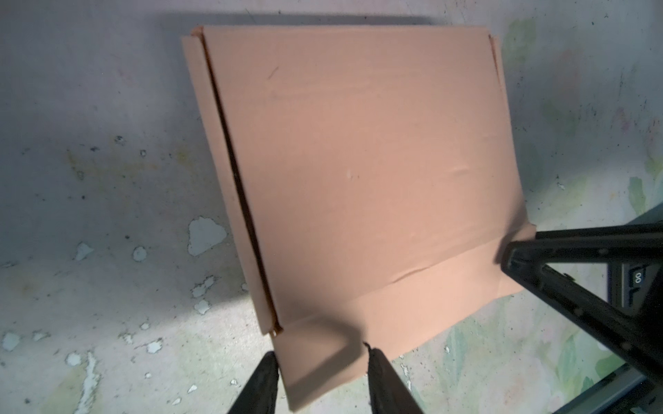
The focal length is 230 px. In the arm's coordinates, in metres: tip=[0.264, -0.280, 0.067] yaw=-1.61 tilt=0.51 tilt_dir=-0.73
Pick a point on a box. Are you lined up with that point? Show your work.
Box: pixel (357, 124)
Spot straight below the gripper: (324, 353)
Offset right in the picture ≈ 0.018 m
Offset up in the picture ≈ 0.089 m
Picture right, in the arm's axes = (cos(yaw), sin(yaw)) = (cos(-1.61), sin(-1.61)) = (-0.039, -0.999)
Picture up, in the arm's axes = (-sin(yaw), cos(yaw)) = (0.999, -0.039)
Move = offset right × picture right + offset up × picture up = 0.018 × (-0.039, -0.999) + 0.089 × (0.999, -0.039) = (0.088, -0.021) m
Target = tip + move = (0.264, -0.280) + (0.088, -0.021) = (0.352, -0.301) m
Length of the move = √(0.088² + (-0.021)²) = 0.090 m
Lined up (within 0.02 m)? 0.090 ≥ 0.02, so no
